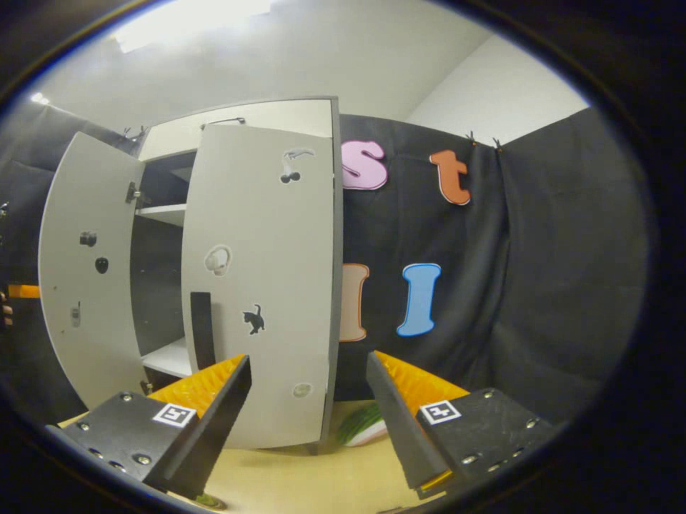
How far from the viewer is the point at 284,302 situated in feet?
1.246

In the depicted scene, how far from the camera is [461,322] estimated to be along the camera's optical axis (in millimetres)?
827

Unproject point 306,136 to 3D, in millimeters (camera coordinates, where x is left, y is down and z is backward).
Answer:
(62, -272, -393)

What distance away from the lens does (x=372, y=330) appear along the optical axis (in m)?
0.786

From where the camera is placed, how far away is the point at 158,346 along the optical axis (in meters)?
0.452

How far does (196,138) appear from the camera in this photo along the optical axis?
38.2 cm

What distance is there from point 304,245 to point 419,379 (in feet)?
1.050

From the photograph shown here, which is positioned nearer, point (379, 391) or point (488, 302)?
point (379, 391)

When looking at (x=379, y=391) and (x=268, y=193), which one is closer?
(x=379, y=391)

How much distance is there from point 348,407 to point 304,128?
3.456ft

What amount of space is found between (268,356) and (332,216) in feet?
1.039

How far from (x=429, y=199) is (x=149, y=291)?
0.976m

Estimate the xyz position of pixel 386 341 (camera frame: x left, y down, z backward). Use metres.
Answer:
(-0.174, 0.356, -0.797)

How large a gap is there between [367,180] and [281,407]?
2.639ft

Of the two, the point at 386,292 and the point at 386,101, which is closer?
the point at 386,292

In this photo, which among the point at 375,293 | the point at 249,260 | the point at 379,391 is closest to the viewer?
the point at 379,391

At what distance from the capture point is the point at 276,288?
0.376 meters

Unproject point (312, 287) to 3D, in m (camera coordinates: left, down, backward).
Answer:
(0.053, 0.060, -0.394)

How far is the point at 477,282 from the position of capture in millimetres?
819

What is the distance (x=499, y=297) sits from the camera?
32.60 inches

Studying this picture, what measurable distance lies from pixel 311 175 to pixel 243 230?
16.9 centimetres

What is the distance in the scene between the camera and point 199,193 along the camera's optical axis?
1.074ft

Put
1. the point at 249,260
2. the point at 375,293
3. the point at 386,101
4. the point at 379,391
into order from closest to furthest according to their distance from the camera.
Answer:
the point at 379,391 < the point at 249,260 < the point at 375,293 < the point at 386,101
